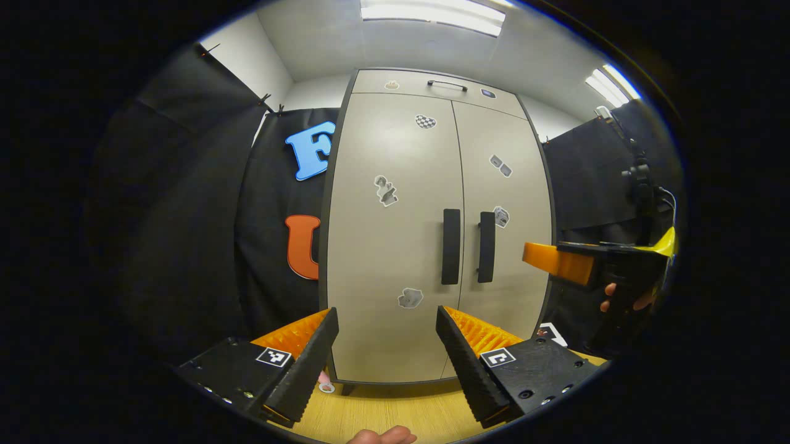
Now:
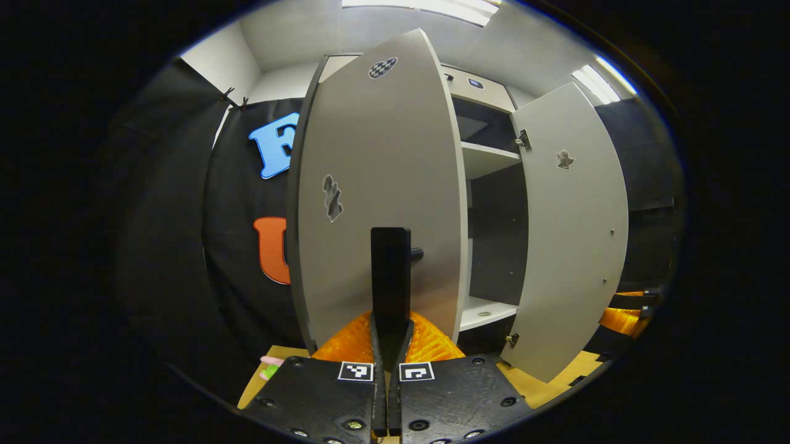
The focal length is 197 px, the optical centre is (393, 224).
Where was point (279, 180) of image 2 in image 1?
[314, 182]
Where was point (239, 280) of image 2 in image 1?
[265, 270]
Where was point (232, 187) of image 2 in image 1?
[268, 187]
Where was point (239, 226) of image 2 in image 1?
[271, 222]
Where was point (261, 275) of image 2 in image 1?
[287, 270]
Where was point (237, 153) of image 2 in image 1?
[274, 155]
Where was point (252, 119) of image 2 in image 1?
[288, 125]
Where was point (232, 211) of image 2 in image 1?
[267, 207]
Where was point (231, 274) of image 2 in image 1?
[259, 264]
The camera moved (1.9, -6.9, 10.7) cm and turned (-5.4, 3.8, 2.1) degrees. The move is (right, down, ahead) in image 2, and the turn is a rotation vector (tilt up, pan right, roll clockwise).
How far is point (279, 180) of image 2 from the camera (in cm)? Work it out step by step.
Match in image 1: (314, 182)
Lens distortion: too large to triangulate
Depth: about 63.7 cm
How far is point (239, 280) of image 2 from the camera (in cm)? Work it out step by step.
Match in image 1: (265, 270)
Lens distortion: too large to triangulate
Depth: about 56.0 cm
